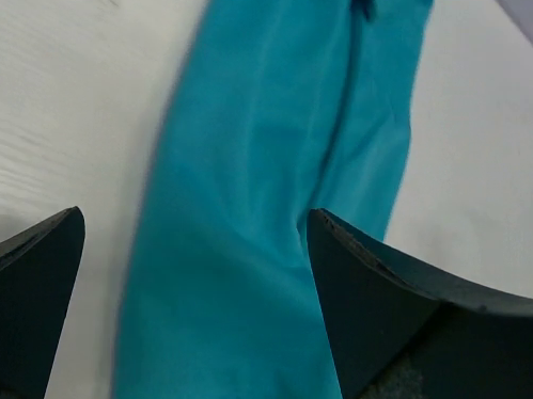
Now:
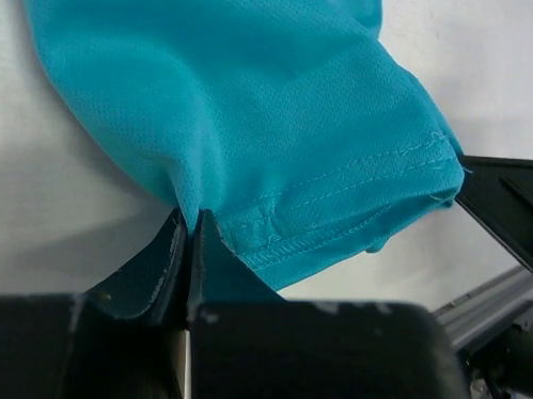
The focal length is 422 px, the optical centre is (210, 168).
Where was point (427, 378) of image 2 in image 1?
on the gripper
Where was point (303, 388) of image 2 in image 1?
on the gripper
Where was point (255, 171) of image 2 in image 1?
out of view
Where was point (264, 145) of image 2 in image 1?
out of view
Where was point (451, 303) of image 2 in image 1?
out of view
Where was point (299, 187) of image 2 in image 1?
out of view
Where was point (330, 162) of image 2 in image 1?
out of view
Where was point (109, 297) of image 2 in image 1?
on the gripper
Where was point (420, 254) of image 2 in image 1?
out of view
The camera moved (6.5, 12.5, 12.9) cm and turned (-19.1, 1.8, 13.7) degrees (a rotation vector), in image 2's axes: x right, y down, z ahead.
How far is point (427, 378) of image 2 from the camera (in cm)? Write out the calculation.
Match in image 1: it moves with the camera, so can't triangulate
Depth ~ 2.9 cm
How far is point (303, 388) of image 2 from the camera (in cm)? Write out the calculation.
Match in image 1: it moves with the camera, so can't triangulate
Depth ~ 2.9 cm
